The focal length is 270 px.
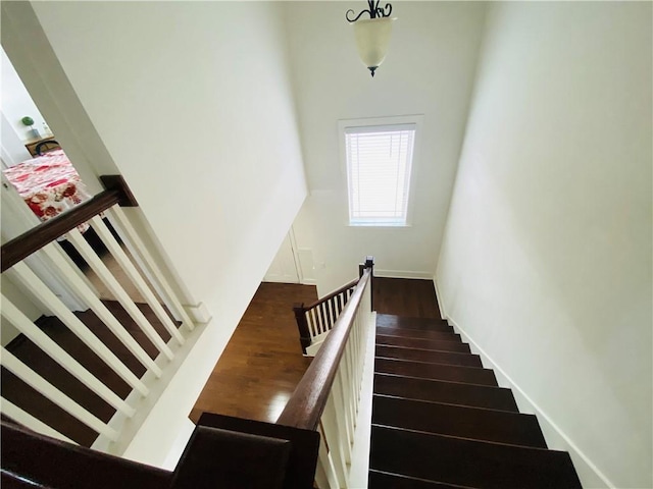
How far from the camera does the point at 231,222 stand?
1930mm

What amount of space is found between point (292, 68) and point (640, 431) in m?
3.63

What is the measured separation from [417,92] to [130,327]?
3.38m

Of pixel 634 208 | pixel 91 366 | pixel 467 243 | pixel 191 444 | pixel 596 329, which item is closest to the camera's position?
pixel 191 444

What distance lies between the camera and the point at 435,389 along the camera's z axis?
1.72 meters

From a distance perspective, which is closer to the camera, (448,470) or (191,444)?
(191,444)

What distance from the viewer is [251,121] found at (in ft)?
7.30

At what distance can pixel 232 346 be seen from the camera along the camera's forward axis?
152 inches

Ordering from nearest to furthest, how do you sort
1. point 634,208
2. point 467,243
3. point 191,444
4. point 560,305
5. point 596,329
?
point 191,444 < point 634,208 < point 596,329 < point 560,305 < point 467,243

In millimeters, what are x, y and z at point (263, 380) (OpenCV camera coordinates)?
(-775, 1683, 3395)

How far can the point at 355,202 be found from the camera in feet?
13.4

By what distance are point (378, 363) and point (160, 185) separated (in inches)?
72.0

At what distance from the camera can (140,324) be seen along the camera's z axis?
1.26 metres

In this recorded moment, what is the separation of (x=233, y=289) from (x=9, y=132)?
5015 millimetres

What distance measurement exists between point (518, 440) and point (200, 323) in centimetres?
183

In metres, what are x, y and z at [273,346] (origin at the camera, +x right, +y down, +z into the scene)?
(-0.74, 1.44, 3.87)

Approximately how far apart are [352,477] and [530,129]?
6.51 feet

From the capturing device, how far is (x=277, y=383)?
11.0 feet

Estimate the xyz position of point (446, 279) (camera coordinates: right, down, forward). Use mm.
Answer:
(1601, 470, 3668)

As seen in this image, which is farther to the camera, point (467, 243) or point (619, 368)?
point (467, 243)

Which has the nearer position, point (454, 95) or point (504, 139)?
point (504, 139)

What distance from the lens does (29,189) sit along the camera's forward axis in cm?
249

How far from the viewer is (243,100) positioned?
82.4 inches
